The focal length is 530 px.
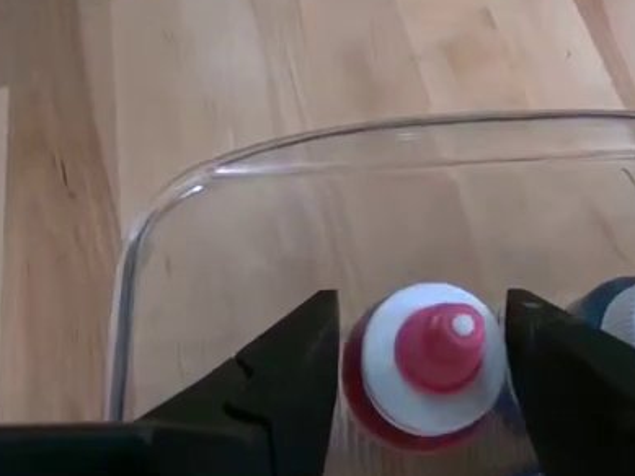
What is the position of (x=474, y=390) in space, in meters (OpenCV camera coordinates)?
(0.028, 0.027, 0.092)

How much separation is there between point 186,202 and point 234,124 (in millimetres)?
40

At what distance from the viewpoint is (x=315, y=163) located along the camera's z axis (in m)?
0.22

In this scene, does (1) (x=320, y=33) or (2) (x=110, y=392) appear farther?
(1) (x=320, y=33)

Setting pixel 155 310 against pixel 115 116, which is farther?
pixel 115 116

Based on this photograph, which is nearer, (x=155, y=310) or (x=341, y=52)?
(x=155, y=310)

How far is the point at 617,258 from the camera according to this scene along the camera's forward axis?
199mm

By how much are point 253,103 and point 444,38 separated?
9.5 cm

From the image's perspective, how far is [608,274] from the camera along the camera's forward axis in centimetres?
19.7

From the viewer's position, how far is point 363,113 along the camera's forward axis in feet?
0.75

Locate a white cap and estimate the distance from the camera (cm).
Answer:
(426, 364), 9.0 cm

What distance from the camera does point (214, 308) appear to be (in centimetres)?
20.2

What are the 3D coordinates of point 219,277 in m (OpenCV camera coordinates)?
(-0.036, 0.015, 0.206)

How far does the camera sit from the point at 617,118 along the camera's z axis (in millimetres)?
222

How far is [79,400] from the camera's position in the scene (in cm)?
19.4

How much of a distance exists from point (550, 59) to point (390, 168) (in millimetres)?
97

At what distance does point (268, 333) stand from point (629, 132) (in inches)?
8.15

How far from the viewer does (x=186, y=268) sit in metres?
0.21
